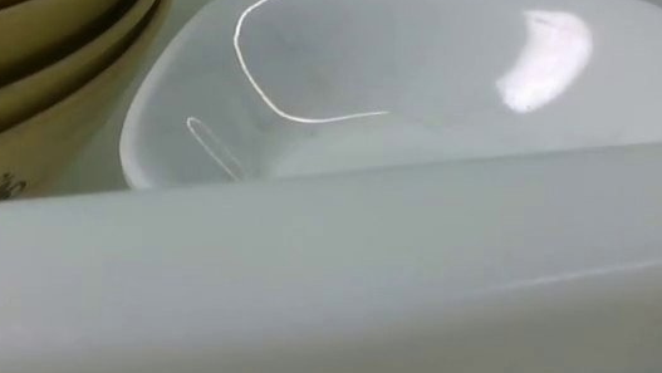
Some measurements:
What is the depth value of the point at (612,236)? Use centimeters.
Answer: 13.0cm
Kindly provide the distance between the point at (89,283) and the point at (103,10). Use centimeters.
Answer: 18.2cm
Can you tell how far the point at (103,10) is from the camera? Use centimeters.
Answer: 29.0cm
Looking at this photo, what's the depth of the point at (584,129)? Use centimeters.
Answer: 25.8cm
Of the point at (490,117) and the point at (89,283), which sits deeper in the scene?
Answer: the point at (490,117)
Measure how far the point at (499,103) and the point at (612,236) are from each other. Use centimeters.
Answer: 14.6cm
